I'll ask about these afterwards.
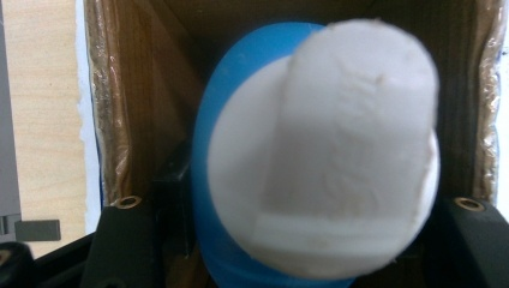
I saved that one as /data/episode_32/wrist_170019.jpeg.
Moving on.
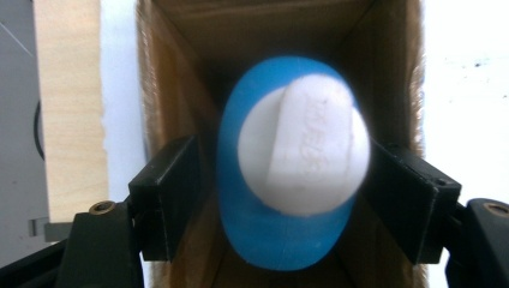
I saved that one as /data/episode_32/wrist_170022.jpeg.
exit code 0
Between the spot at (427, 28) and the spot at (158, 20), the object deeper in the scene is the spot at (427, 28).
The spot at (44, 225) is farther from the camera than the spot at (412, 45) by 0.191 m.
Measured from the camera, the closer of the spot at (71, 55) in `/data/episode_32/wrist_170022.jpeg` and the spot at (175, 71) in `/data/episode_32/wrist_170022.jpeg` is the spot at (175, 71) in `/data/episode_32/wrist_170022.jpeg`.
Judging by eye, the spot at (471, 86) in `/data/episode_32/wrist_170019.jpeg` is 0.067 m from the camera.
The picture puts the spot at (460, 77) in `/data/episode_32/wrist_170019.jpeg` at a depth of 0.070 m.
